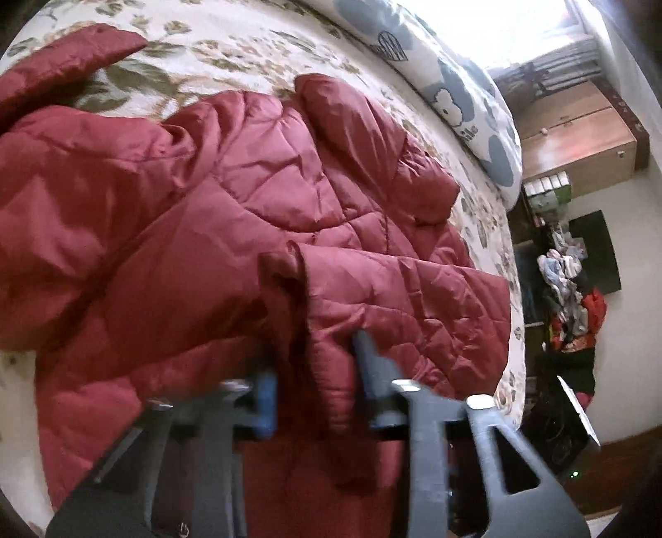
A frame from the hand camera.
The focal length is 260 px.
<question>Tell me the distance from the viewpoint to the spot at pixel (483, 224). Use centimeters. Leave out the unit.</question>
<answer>59.3</answer>
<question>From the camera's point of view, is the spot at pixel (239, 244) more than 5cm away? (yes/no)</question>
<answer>Yes</answer>
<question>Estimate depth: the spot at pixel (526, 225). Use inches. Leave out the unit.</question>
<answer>57.7</answer>
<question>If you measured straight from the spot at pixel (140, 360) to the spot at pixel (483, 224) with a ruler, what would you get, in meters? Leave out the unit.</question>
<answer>0.757</answer>
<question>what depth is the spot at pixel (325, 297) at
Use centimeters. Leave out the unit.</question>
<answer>10.1</answer>
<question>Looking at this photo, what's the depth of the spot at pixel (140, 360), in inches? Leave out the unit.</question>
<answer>3.5</answer>
